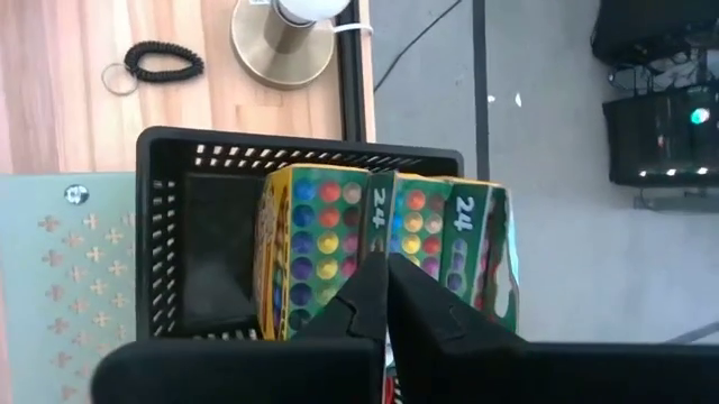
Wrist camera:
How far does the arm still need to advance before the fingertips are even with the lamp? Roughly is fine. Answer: 23 cm
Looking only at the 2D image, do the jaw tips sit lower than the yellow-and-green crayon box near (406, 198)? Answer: yes
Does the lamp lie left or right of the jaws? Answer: left
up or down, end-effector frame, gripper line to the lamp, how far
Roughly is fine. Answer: up by 9 cm
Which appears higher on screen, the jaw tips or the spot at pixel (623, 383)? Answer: the jaw tips
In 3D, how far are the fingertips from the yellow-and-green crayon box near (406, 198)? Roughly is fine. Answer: 3 cm
